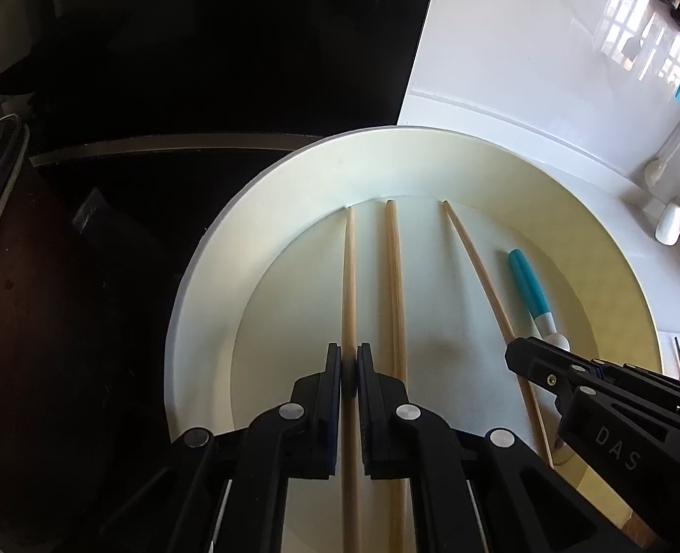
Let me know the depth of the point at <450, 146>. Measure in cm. I'd estimate 18.7 centimetres.
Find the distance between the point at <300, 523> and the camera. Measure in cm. The depth is 11.2 centimetres.
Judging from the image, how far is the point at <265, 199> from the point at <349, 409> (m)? It's about 0.107 metres.
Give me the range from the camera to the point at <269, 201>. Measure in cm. It's 15.3 centimetres away.
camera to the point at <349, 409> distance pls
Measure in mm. Somewhere near 114 millimetres.
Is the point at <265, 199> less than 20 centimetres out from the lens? yes
